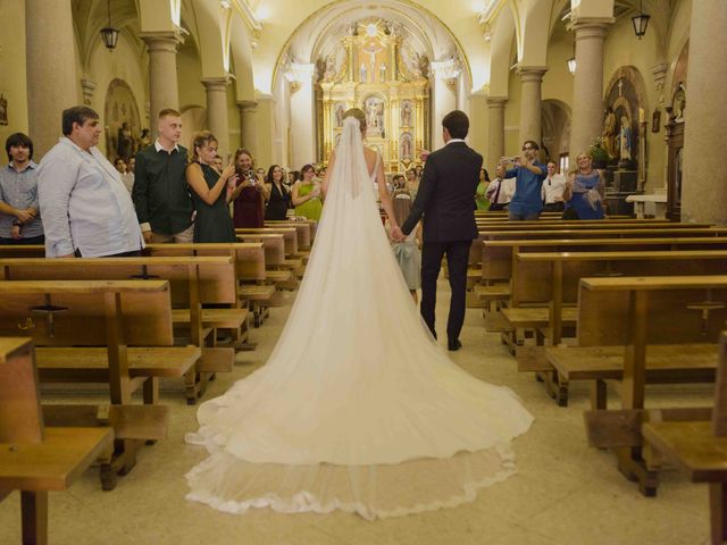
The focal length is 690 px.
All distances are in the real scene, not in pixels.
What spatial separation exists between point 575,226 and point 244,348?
3332 millimetres

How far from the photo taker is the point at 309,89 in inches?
972

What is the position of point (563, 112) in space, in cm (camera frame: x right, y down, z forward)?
(626, -499, 2166)

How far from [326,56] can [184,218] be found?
2294cm

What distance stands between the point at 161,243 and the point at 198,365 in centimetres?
147

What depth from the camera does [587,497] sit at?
9.30 ft

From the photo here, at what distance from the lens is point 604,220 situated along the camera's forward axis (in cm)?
743

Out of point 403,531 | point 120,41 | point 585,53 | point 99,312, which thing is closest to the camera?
point 403,531

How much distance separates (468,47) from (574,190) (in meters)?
12.6

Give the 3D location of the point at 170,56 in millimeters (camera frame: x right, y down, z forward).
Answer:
(-3128, -3515, 11258)

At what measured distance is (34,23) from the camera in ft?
20.4

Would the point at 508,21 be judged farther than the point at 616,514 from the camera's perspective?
Yes

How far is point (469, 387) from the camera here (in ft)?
12.8

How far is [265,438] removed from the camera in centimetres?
322

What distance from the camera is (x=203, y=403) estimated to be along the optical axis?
3963mm

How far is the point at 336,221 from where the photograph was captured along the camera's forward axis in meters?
4.22

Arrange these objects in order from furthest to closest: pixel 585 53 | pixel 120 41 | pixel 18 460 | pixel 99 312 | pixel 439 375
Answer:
pixel 120 41
pixel 585 53
pixel 439 375
pixel 99 312
pixel 18 460

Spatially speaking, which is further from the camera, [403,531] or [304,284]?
[304,284]

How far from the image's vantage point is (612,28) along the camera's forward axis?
17.8m

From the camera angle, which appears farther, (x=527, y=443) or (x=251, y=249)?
(x=251, y=249)

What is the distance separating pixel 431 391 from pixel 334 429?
0.65 m

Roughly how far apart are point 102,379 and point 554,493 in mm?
2112

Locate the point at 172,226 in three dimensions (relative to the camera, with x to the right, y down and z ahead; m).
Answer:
(-1.48, -0.36, 5.36)
